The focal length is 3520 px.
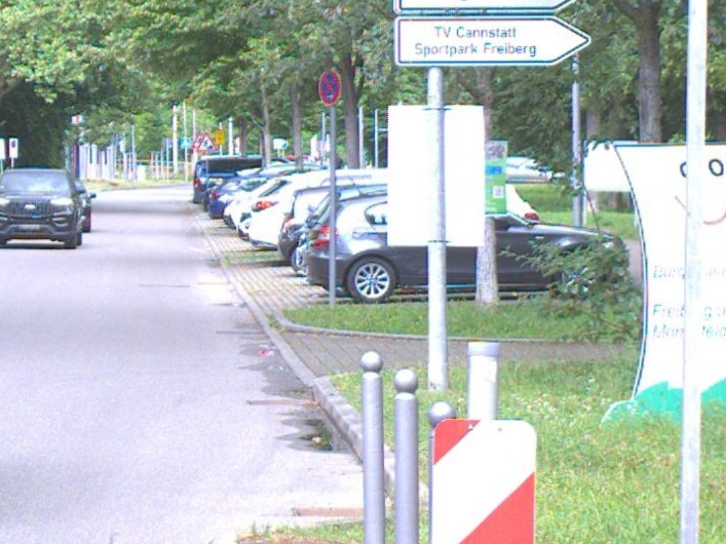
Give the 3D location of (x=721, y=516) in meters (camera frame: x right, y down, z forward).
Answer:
(1.65, 1.12, 16.34)

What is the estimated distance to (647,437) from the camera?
19968 millimetres

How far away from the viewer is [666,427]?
21.0 metres

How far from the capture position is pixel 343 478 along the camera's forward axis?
19.6 m

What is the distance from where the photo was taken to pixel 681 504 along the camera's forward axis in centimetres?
1689

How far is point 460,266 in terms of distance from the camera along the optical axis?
1772 inches

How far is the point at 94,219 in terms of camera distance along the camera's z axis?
3001 inches

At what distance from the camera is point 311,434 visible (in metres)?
23.2

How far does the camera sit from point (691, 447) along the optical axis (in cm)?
2012

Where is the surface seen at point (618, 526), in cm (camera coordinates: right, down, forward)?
(113, 111, 1559)

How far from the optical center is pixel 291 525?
1658 centimetres
